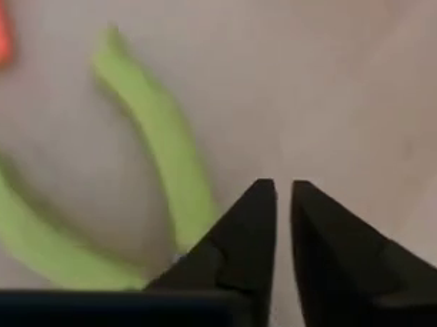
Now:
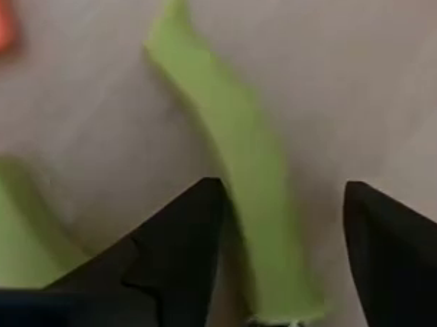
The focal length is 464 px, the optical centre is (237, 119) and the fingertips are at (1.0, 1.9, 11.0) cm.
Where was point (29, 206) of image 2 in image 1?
[18, 187]
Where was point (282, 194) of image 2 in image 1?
[196, 167]
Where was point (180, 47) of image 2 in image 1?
[119, 65]
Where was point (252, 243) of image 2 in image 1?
[174, 199]
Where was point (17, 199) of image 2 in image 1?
[9, 181]
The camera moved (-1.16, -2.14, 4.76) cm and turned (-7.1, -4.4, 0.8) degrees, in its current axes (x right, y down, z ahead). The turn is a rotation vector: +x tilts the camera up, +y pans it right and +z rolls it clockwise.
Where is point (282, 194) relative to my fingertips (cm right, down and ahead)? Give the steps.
In image 1: (196, 167)
Lens distortion: small
With the camera's turn undone = (196, 167) rotated by (7.1, 4.4, -0.8) degrees = (232, 110)
Parallax in y = 110 - 194 = -84 px
Pixels from centre = 110 - 119 = -9 px
Depth = (focal length × move down - pixels from centre × move ahead) / parallax = (464 × (-2.14) - (-9) × 4.76) / (-84) = (-992.96 - (-42.84)) / (-84) = -950.12 / (-84) = 11.3 cm
Right of the camera = (x - centre x) × depth / focal length = (282 - 237) × 11.3 / 464 = 1.1 cm
Down from the camera = (y - centre y) × depth / focal length = (194 - 119) × 11.3 / 464 = 1.8 cm
Offset = (right, down, depth) - fingertips = (1.1, 1.8, 11.3) - (1.0, 1.9, 11.0) = (0.1, -0.1, 0.3) cm
Between the fingers? yes
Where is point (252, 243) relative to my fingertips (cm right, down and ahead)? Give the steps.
In image 1: (174, 199)
Lens distortion: small
With the camera's turn undone = (174, 199) rotated by (7.1, 4.4, -0.8) degrees = (211, 141)
Parallax in y = 141 - 243 = -102 px
Pixels from centre = 141 - 119 = 22 px
Depth = (focal length × move down - pixels from centre × move ahead) / parallax = (464 × (-2.14) - 22 × 4.76) / (-102) = (-992.96 - 104.72) / (-102) = -1097.68 / (-102) = 10.8 cm
Right of the camera = (x - centre x) × depth / focal length = (252 - 237) × 10.8 / 464 = 0.3 cm
Down from the camera = (y - centre y) × depth / focal length = (243 - 119) × 10.8 / 464 = 2.9 cm
Offset = (right, down, depth) - fingertips = (0.3, 2.9, 10.8) - (1.0, 1.9, 11.0) = (-0.7, 1.0, -0.2) cm
Between the fingers? yes
